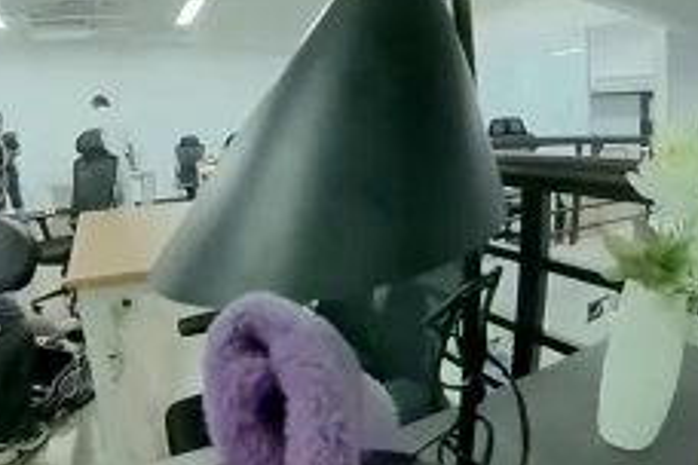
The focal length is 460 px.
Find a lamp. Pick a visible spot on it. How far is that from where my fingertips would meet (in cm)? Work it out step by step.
Where the fingertips would meet: at (269, 430), depth ~ 10.7 cm
Lamp: at (359, 178), depth ~ 14.6 cm
Ahead = object depth - fingertip depth = 14.6 - 10.7 = 3.9 cm
Right of the fingertips ~ 2.7 cm
Down from the fingertips ~ -6.4 cm
Straight-line distance = sqrt(ahead**2 + right**2 + down**2) = sqrt(3.9**2 + 2.7**2 + (-6.4)**2) = 8.0 cm
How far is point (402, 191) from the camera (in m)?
0.144
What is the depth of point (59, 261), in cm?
272.1
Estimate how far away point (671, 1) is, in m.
3.415
